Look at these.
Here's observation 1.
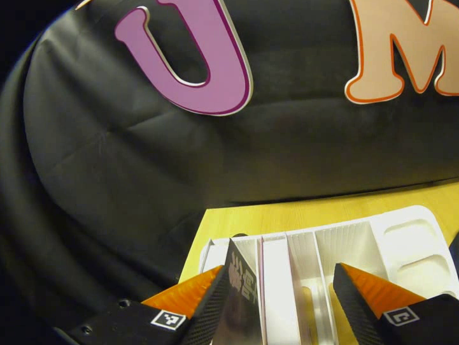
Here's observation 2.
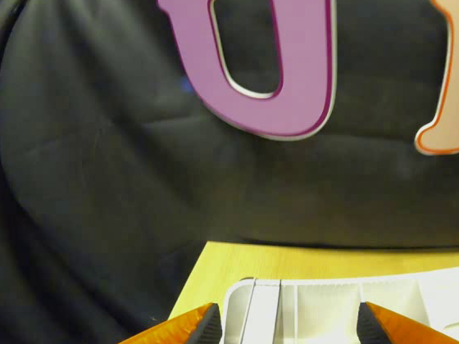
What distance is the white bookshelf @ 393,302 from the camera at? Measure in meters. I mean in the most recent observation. 0.234 m
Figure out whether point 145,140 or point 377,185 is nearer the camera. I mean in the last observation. point 377,185
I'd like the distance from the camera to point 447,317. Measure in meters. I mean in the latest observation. 0.158 m
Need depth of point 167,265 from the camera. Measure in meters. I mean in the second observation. 0.544 m
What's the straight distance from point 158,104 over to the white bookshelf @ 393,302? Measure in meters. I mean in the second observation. 0.455 m
